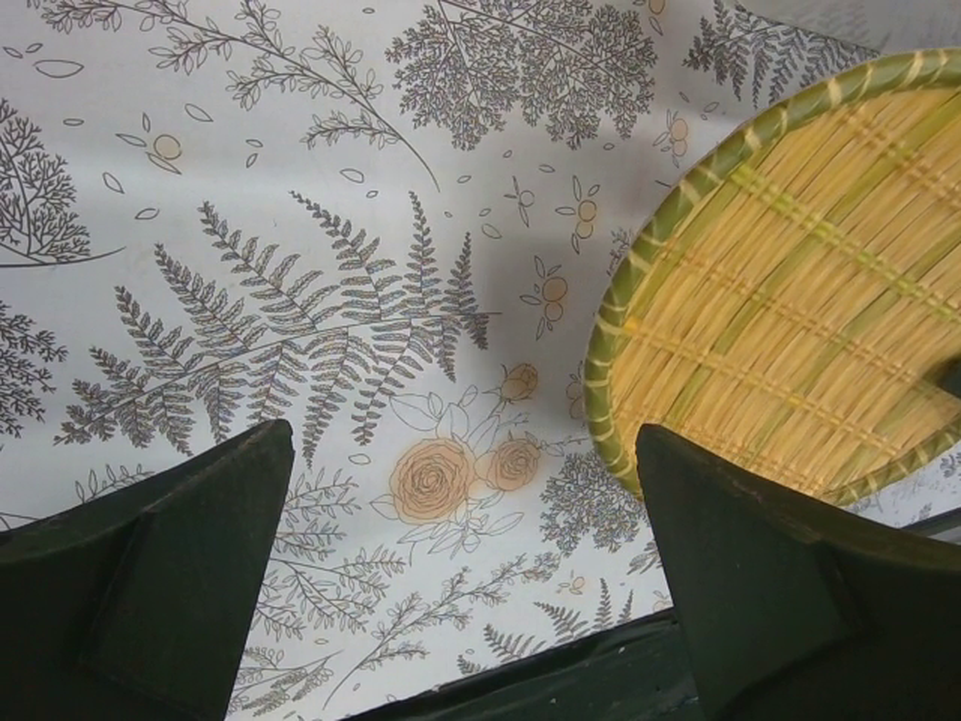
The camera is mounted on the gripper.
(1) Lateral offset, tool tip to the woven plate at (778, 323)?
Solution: Right by 4.2 in
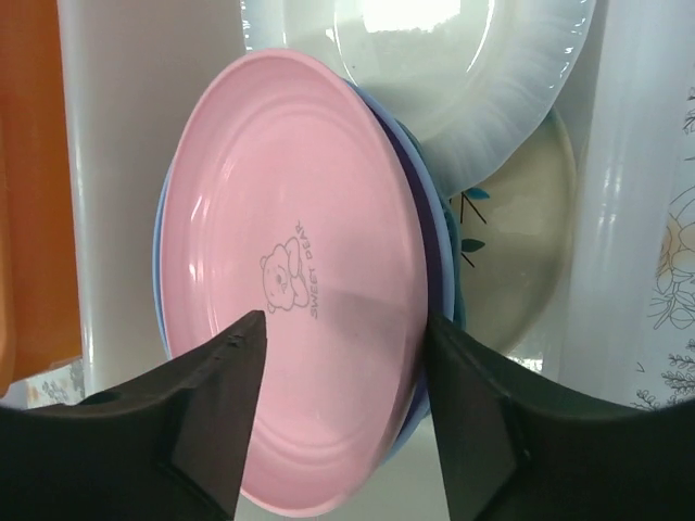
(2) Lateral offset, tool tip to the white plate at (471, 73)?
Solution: Right by 2.2 in
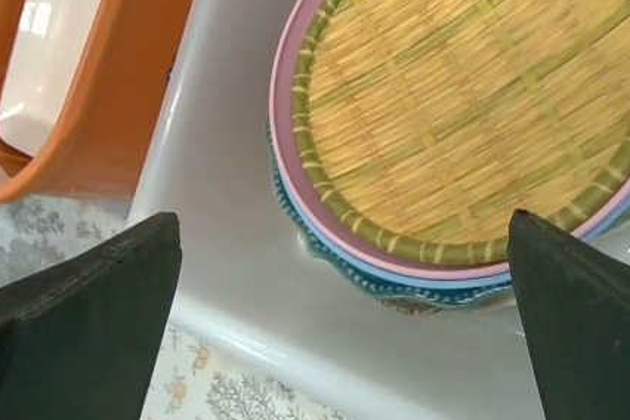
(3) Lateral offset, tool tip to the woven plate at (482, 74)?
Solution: Right by 2.4 in
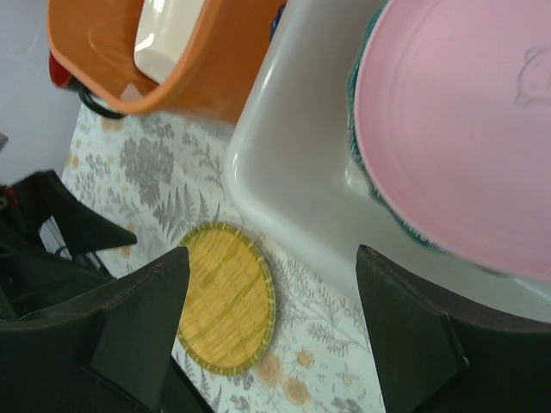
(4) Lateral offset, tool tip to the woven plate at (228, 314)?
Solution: Left by 2.2 in
